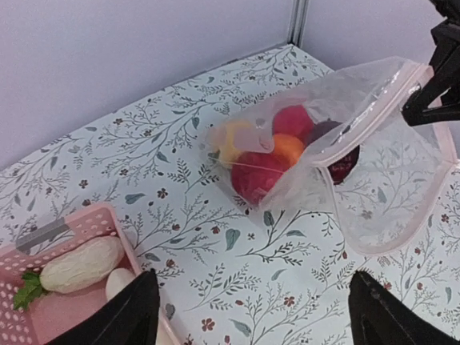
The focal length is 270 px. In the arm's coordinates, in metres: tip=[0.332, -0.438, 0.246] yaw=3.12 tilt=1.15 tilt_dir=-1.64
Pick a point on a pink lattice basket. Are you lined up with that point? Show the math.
Pink lattice basket: at (52, 314)
Going straight down, the gripper lands at: (235, 325)
Offset right in the picture ≈ -0.244 m
Offset up in the picture ≈ -0.028 m, after correcting for the viewing angle (in raw pixels, the point is above the landing spot)
Picture right, in the arm's axes = (cos(yaw), sin(yaw)) = (cos(3.12), sin(3.12)) = (-1.000, 0.022)
Picture up, in the arm's axes = (-sin(yaw), cos(yaw)) = (-0.022, -1.000)
Move = offset right × picture right + offset up × picture up = -0.244 × (-1.000, 0.022) + (-0.028) × (-0.022, -1.000) = (0.245, 0.023) m
Goal = tip + move = (0.332, -0.438) + (0.245, 0.023) = (0.577, -0.415) m
Length of the move = √(0.245² + 0.023²) = 0.246 m
Lined up (within 0.02 m)? 0.246 ≥ 0.02, so no
